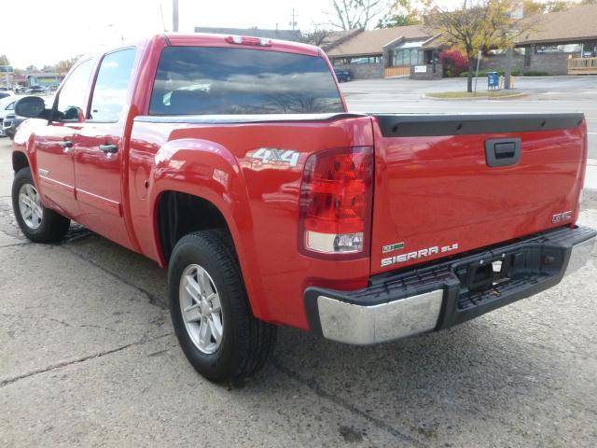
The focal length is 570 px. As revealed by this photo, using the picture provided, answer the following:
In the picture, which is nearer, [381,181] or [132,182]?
[381,181]

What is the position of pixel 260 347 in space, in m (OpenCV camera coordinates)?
(-0.19, 0.63, 2.90)

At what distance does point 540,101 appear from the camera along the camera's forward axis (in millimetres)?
24891

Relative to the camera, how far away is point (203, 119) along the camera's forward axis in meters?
2.96

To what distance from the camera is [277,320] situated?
264 centimetres

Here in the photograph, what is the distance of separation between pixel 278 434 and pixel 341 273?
0.89m

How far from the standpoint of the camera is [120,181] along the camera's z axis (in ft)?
12.2

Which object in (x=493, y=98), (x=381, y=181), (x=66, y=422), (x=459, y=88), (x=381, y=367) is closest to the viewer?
(x=381, y=181)

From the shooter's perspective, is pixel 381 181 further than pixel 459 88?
No

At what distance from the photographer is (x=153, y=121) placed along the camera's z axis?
3.41 m

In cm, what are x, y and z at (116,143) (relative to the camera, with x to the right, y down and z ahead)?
(-120, -53, 372)

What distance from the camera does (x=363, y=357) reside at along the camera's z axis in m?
3.40

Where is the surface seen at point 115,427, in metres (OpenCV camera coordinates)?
(-0.88, 0.98, 2.72)

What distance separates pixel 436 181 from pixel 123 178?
2.09 meters

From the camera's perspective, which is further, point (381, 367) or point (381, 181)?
point (381, 367)

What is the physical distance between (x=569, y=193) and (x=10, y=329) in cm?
362

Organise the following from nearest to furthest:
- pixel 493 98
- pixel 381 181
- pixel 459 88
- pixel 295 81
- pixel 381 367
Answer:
pixel 381 181 < pixel 381 367 < pixel 295 81 < pixel 493 98 < pixel 459 88

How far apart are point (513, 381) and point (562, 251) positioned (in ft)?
2.48

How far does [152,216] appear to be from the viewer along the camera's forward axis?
339 centimetres

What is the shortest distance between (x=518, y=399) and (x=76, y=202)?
347 cm

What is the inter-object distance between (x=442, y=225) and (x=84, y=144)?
280 cm

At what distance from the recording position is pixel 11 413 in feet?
9.35

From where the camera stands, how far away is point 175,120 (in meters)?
3.19
